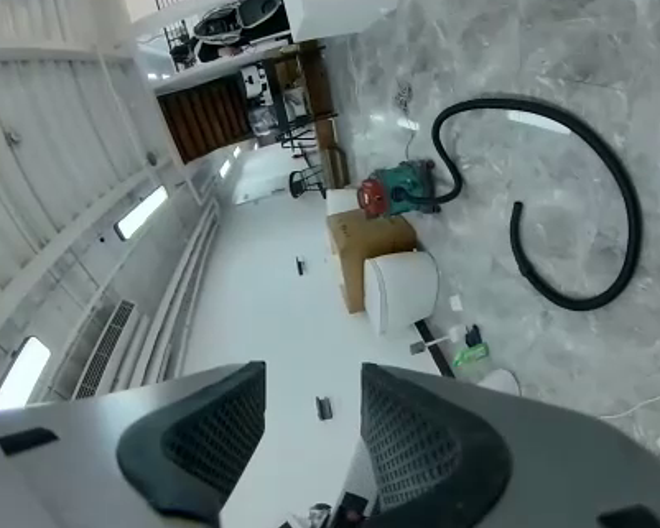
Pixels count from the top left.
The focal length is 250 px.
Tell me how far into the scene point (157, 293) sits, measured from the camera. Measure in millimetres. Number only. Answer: 2724
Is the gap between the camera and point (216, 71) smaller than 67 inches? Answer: No
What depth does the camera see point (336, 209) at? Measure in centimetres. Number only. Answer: 321.6
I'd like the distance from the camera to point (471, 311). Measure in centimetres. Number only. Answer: 145.6
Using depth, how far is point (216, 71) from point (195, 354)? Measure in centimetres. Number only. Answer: 439.0
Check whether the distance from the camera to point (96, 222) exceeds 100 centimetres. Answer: Yes
